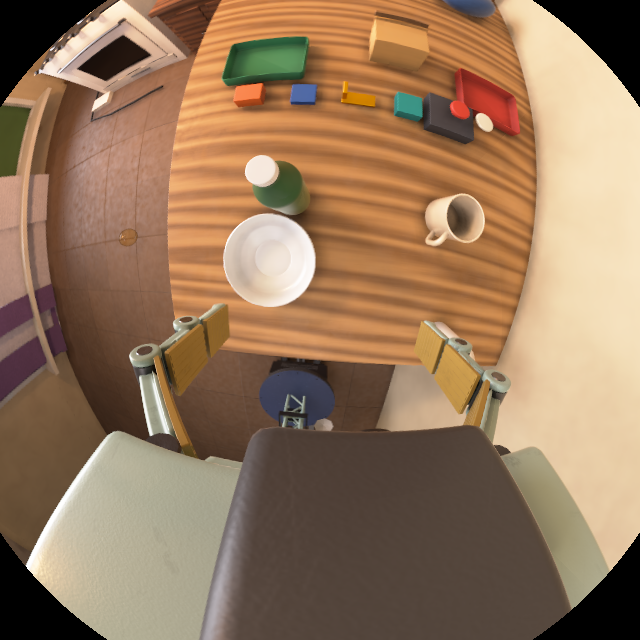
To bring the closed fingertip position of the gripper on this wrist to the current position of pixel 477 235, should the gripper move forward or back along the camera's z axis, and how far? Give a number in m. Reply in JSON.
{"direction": "forward", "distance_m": 0.154}

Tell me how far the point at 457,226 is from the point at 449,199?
0.417 feet

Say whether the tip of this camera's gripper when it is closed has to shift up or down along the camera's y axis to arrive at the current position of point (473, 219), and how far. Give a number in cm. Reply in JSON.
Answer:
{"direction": "up", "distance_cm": 21.6}

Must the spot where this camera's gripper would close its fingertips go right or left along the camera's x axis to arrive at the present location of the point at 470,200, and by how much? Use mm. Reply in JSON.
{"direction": "right", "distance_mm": 289}

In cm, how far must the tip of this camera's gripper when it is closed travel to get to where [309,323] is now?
34.2

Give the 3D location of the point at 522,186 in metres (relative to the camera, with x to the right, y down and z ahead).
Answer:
(0.549, -0.362, 0.380)

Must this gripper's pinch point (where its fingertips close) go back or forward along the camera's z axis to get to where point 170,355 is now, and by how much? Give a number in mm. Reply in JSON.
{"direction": "back", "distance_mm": 93}

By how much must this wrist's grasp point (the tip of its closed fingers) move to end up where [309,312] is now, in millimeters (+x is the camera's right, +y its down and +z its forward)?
(-29, -25, 331)

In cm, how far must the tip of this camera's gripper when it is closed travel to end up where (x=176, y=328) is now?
12.4

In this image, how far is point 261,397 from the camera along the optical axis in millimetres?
1407

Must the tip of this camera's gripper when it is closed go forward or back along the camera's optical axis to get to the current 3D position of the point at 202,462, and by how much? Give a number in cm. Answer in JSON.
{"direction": "back", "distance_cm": 16.9}

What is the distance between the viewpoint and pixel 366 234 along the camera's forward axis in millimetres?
465

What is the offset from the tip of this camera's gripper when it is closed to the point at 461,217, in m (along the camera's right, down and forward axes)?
(0.314, -0.238, 0.213)

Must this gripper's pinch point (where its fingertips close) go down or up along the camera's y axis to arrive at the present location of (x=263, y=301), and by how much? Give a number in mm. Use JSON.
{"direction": "up", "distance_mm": 47}

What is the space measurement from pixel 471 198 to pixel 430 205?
100 millimetres

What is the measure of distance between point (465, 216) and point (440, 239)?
4.66 inches

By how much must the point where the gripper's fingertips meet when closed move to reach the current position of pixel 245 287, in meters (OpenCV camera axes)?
(-0.166, -0.078, 0.276)

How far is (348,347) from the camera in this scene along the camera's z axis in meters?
0.569

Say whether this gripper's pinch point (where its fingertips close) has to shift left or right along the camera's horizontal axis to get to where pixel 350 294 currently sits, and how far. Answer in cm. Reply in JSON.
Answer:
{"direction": "right", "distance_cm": 6.4}

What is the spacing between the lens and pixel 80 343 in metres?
1.654
